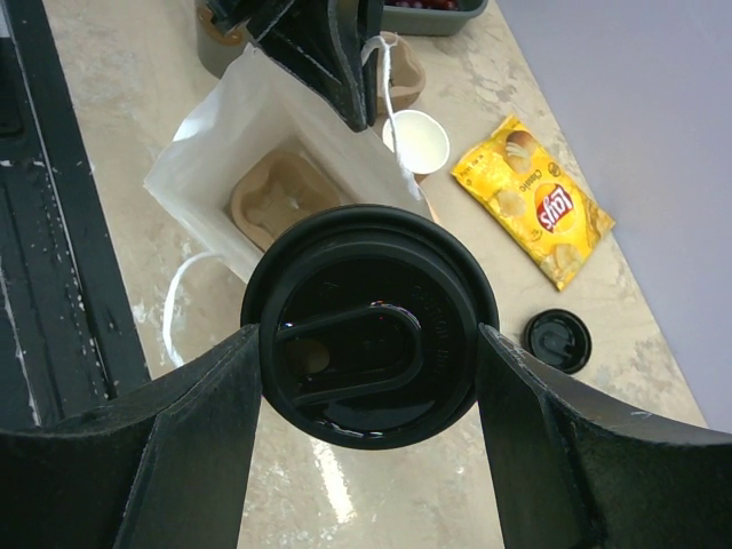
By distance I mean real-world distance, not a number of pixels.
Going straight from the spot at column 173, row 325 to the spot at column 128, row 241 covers 10.8 centimeters.
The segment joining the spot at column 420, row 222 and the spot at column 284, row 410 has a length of 7.6 centimeters.
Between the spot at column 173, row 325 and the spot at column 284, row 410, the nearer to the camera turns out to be the spot at column 284, row 410.
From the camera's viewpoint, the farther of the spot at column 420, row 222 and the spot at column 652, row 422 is the spot at column 420, row 222.
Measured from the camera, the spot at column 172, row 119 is 55.9 centimeters away.
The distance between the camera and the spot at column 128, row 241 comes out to 50.3 centimeters.
